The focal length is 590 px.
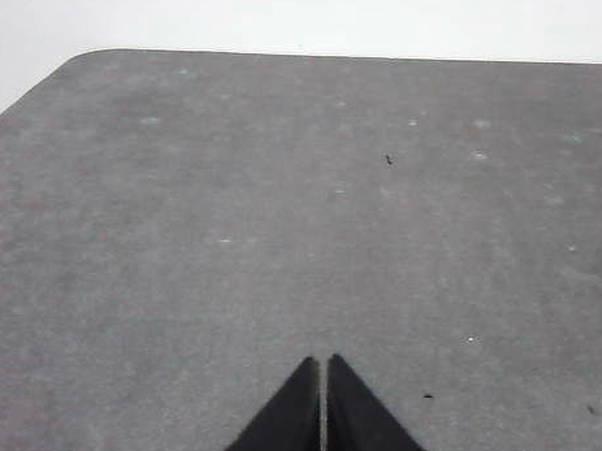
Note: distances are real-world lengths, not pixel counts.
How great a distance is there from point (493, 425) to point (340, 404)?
0.607 ft

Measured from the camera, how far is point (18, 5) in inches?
26.60

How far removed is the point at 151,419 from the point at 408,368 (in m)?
0.120

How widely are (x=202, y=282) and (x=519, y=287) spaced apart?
0.182 metres

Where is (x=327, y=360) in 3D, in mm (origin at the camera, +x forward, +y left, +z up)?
(287, -13, -66)

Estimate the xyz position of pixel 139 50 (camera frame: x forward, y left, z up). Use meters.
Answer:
(0.706, 0.189, 0.206)

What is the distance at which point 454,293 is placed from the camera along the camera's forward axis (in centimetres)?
33.2

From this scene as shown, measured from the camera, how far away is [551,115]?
1.830 feet

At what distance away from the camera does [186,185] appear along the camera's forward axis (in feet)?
1.424

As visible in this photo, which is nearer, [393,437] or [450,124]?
[393,437]

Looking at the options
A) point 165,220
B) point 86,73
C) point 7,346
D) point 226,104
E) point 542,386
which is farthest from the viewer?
point 86,73

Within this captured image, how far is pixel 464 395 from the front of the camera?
0.886 ft

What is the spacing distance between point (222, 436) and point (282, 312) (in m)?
0.081

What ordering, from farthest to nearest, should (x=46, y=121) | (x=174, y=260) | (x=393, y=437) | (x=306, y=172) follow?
(x=46, y=121) > (x=306, y=172) > (x=174, y=260) > (x=393, y=437)

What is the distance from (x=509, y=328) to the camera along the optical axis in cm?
30.8

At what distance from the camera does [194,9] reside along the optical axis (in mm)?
672

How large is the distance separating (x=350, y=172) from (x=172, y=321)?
0.199 meters

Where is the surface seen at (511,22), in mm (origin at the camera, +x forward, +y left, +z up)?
(664, -238, 230)

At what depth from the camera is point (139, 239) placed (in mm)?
374

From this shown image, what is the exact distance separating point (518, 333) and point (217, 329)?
156 mm

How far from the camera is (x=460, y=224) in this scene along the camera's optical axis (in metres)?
0.393

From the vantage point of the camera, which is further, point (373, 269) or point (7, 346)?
point (373, 269)

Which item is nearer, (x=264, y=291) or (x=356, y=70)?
(x=264, y=291)
